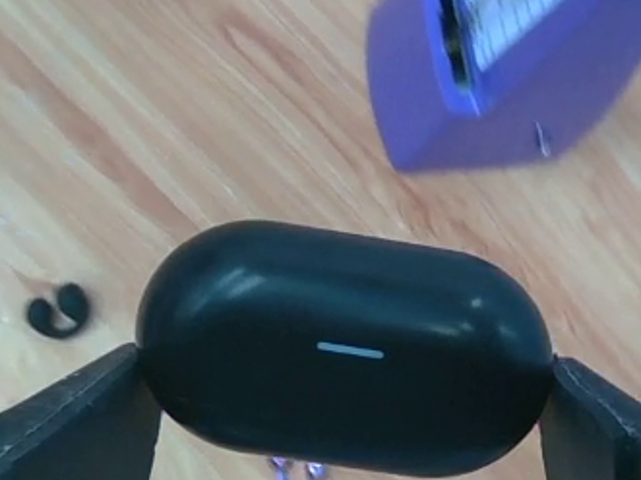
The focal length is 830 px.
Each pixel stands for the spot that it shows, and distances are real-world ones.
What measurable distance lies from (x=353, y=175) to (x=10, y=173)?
161 millimetres

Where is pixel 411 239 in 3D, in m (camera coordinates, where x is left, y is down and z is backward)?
(-0.047, 0.000, -0.423)

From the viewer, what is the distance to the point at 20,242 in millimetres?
382

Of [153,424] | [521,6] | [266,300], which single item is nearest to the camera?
[266,300]

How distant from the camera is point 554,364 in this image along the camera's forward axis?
13.3 cm

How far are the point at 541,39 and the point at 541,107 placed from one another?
0.170 feet

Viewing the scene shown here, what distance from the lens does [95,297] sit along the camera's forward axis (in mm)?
384

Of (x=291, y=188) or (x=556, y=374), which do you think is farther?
(x=291, y=188)

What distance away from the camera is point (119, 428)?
0.422ft

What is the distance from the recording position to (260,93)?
0.42 meters

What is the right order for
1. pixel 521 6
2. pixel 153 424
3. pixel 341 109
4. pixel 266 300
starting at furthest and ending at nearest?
pixel 341 109, pixel 521 6, pixel 153 424, pixel 266 300

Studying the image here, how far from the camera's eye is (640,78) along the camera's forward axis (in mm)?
477

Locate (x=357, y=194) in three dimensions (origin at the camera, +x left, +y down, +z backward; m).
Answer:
(-0.020, -0.023, -0.422)

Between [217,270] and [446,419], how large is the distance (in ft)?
0.14

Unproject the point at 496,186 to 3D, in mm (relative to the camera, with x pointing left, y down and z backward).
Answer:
(-95, -28, -441)

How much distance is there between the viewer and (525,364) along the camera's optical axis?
0.13 m

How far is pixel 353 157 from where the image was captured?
0.43 m

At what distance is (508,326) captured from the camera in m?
0.13

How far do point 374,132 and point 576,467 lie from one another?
329 mm

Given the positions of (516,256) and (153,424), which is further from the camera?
(516,256)

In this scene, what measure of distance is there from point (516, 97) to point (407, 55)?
0.06 m

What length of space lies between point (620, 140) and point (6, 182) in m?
0.32

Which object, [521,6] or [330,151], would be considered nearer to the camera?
[521,6]
